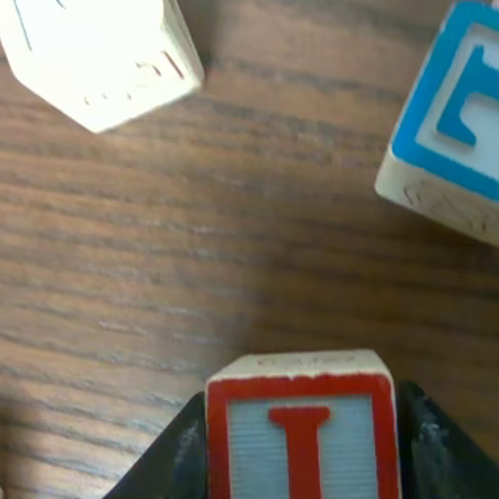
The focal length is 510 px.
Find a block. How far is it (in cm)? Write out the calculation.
Position in the image: (303, 444)
Edges: (209, 447), (396, 440)
Apparent size = √((396 − 209)² + (447 − 440)²) = 187 px
True size ≈ 2.8 cm
Distance = focal length × true size / apparent size = 510 × 2.8 / 187 = 7.6 cm
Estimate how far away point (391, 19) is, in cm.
11.6
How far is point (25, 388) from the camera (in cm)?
11.4
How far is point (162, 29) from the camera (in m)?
0.09
